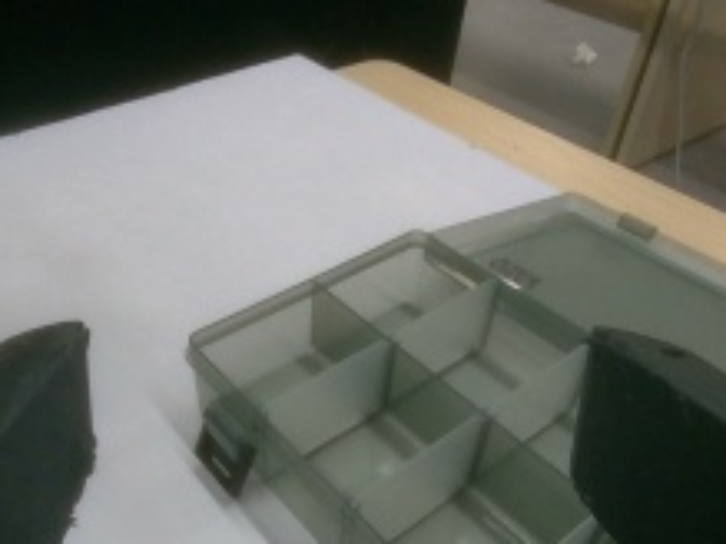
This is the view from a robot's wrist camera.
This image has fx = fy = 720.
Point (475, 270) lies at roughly 32.8 centimetres from the camera.
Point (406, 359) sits 27.8 centimetres from the camera.
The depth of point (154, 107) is 52.4 centimetres.
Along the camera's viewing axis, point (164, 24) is 80.3 centimetres out.
